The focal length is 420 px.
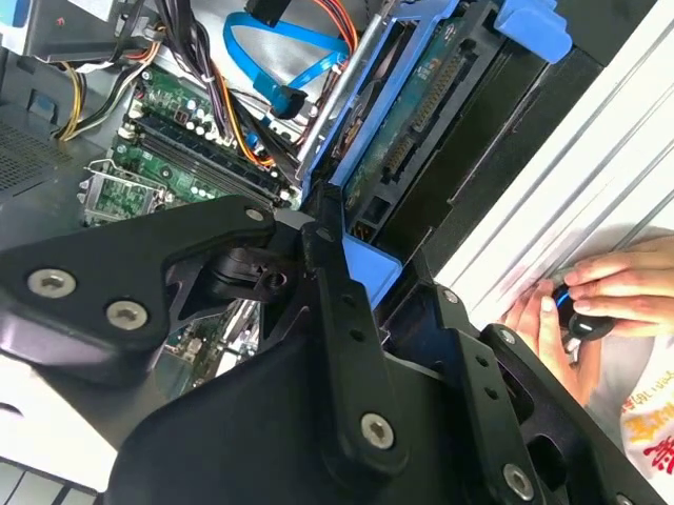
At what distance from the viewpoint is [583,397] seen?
0.446m

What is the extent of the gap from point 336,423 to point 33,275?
0.051 m

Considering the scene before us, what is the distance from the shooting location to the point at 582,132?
0.375m

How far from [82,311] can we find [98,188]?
377 millimetres

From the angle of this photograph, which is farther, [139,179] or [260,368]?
[139,179]

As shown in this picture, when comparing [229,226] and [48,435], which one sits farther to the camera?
[229,226]

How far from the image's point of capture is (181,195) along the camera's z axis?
397 millimetres

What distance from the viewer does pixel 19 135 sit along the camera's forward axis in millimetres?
340

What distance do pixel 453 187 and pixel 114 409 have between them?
10.6cm

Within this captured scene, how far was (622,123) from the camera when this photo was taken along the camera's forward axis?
1.216ft

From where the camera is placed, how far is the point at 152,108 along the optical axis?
0.360 meters

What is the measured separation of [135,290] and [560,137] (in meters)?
0.406

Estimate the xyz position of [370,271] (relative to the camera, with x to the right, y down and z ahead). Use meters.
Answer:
(0.011, 0.007, 0.131)

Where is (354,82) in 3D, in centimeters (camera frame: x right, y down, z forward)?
(1.0, -9.1, 22.5)

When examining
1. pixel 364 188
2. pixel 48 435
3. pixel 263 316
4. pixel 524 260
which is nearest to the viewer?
pixel 48 435

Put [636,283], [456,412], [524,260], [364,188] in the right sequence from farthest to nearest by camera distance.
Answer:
[524,260]
[636,283]
[364,188]
[456,412]

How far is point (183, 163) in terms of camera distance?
376 millimetres

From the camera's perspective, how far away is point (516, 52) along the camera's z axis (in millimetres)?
112

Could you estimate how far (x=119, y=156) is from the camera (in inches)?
14.95

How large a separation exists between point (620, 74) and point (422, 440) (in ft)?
1.329

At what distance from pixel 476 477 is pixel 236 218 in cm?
7.4

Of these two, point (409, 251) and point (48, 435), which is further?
point (409, 251)

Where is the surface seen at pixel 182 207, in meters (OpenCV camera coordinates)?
(-0.035, -0.010, 0.096)
